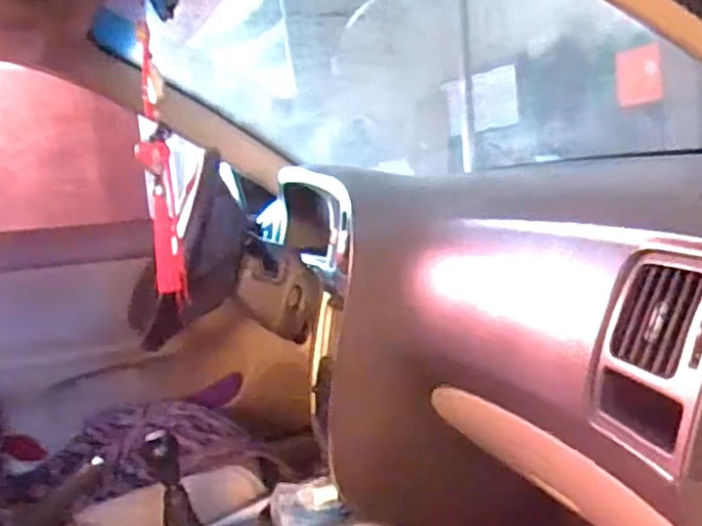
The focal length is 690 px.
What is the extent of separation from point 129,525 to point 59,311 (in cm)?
87.3

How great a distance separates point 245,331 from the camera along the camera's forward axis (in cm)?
176.3

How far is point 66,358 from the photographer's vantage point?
1.735 meters

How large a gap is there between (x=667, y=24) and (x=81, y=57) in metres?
1.245

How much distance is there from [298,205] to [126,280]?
0.771 m

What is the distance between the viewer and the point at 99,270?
194.6cm

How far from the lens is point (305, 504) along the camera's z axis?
1.003 m

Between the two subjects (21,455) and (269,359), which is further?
(269,359)

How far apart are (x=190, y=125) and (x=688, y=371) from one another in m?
1.264

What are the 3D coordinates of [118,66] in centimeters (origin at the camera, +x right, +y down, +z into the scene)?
(-48.7, -41.2, 145.0)

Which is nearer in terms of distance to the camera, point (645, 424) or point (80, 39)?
point (645, 424)

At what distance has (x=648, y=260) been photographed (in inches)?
18.56

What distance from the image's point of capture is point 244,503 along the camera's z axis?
1102mm

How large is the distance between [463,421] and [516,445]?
9.6 cm

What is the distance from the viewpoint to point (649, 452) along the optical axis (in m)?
0.419

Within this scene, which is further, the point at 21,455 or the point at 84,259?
the point at 84,259

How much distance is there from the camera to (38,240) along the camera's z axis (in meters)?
1.804

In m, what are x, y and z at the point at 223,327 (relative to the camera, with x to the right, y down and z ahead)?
(-0.318, 0.160, 1.721)

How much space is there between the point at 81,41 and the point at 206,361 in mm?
806

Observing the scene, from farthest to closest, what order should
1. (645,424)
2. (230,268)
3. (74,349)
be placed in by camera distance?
(74,349) → (230,268) → (645,424)

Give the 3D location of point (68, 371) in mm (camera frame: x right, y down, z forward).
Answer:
(-705, 270, 1727)

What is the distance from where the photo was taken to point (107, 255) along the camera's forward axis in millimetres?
1982

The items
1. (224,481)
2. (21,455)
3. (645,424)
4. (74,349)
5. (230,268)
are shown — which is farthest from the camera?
(74,349)
